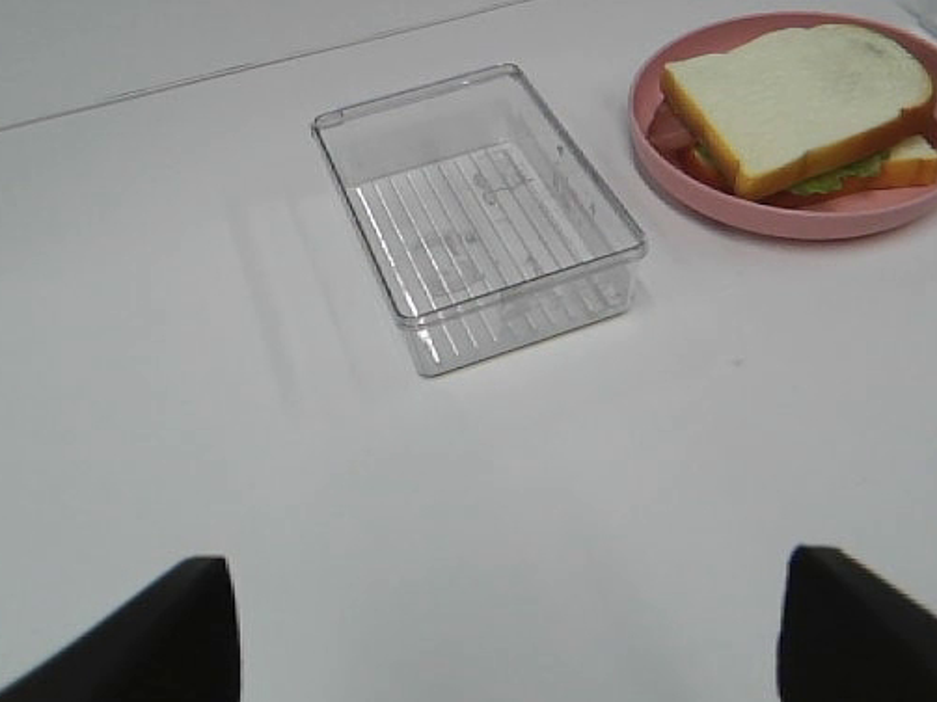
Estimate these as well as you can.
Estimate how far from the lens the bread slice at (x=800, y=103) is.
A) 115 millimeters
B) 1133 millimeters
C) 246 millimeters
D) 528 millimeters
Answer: D
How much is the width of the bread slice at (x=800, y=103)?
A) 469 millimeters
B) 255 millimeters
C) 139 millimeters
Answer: C
